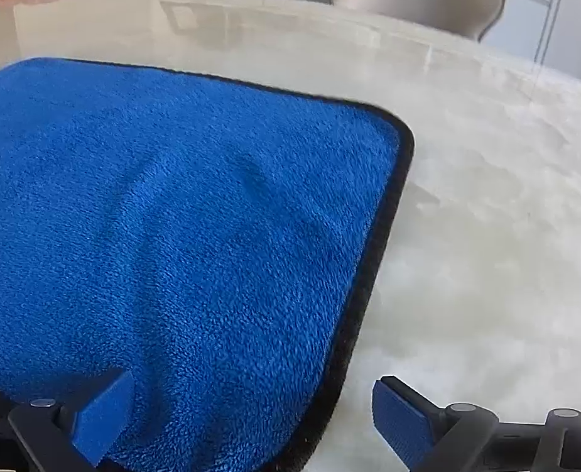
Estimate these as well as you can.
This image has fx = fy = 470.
Input: checking depth order, the point at (196, 79) or the towel at (159, 235) nearer the camera?
Output: the towel at (159, 235)
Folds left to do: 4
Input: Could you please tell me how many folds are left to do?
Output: 4 folds
Input: Would you say the point at (38, 348) or the point at (472, 332) is farther from the camera?
Output: the point at (472, 332)
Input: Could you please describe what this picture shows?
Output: A blue cloth with a black edge lies on a pale, glossy tabletop, with the gripper's fingers visible at the bottom of the view.
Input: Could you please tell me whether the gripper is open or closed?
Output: It is open.
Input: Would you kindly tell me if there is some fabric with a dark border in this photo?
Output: Yes, there is.
